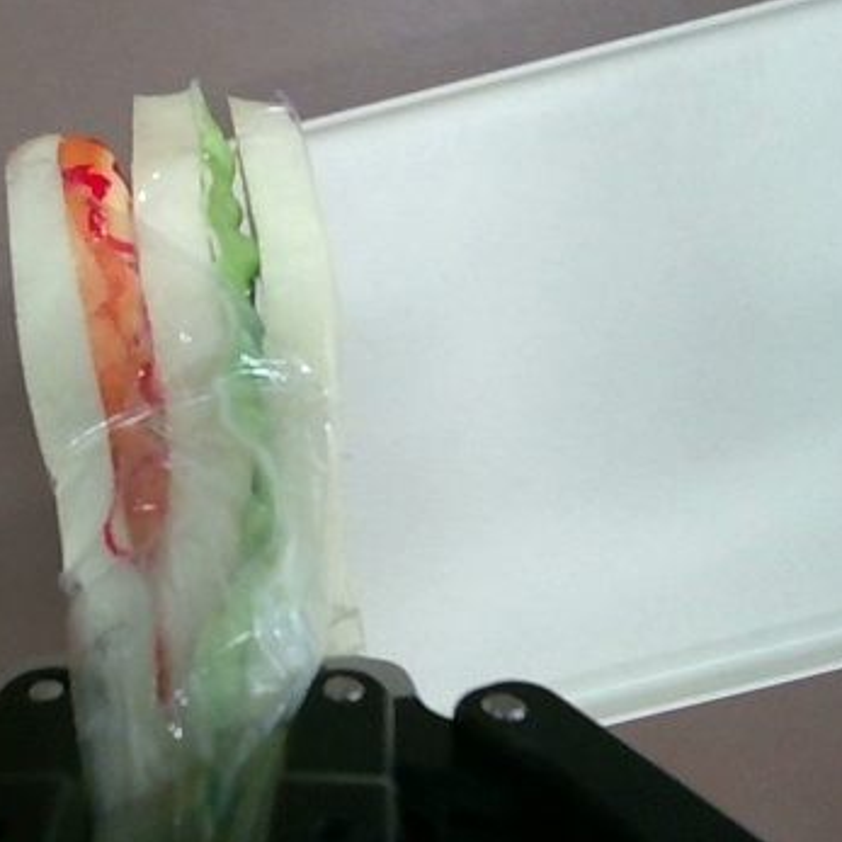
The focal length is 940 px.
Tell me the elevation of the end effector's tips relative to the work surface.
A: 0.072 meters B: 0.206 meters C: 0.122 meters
B: 0.206 meters
